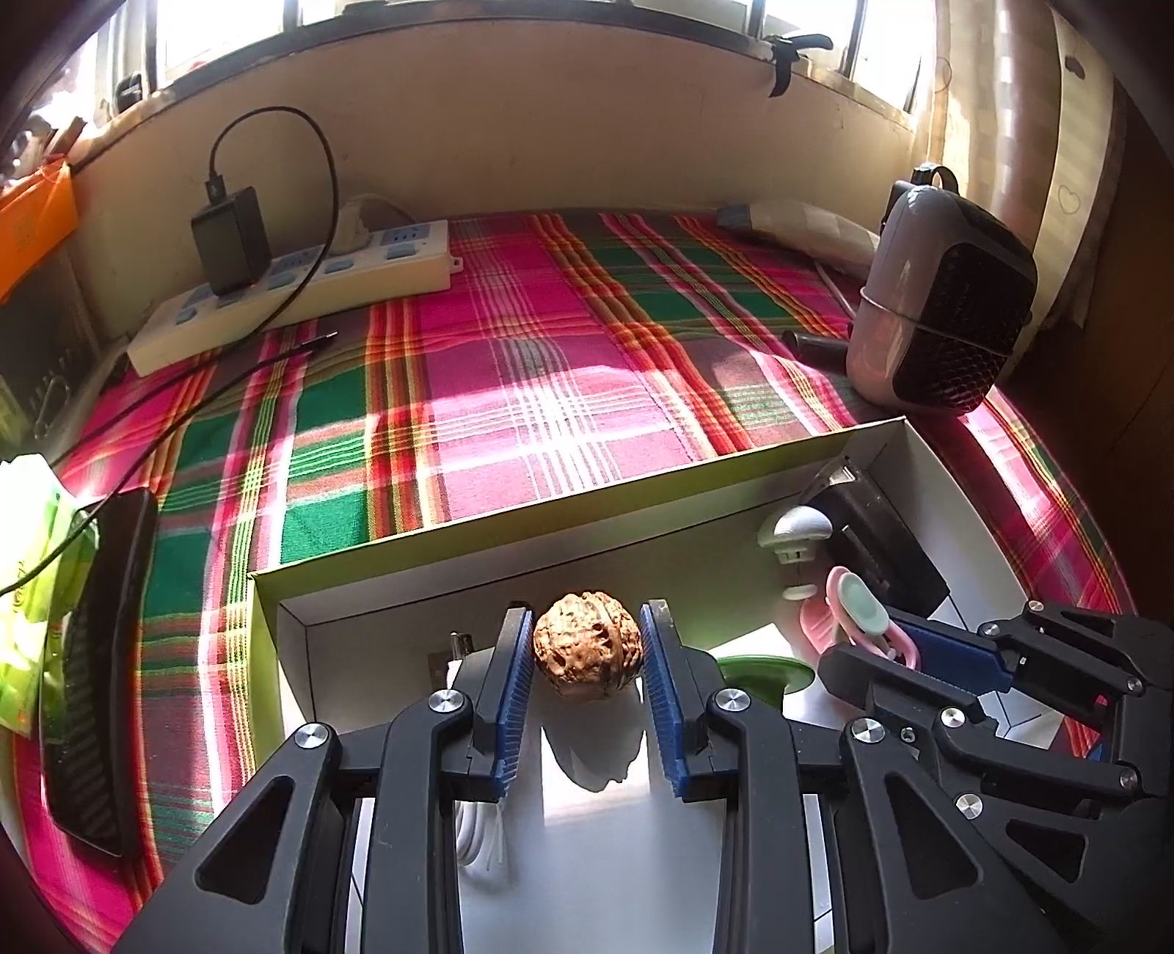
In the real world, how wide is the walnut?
That'd be about 2.7 centimetres.
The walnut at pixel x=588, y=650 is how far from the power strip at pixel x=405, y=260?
roughly 24.6 centimetres
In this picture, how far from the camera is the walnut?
It's about 10.5 centimetres away.
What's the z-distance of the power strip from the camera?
23.1 centimetres, roughly.
